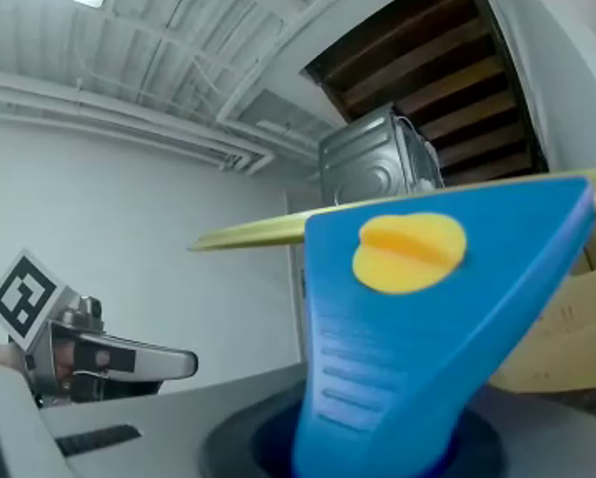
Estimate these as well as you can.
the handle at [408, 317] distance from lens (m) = 0.06
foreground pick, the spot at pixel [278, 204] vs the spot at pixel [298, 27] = spot at pixel [298, 27]
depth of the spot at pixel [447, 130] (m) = 1.56
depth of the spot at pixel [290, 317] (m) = 2.71
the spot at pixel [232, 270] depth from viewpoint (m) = 2.43
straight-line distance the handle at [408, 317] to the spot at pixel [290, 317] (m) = 2.78
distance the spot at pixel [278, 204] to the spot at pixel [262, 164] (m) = 0.56
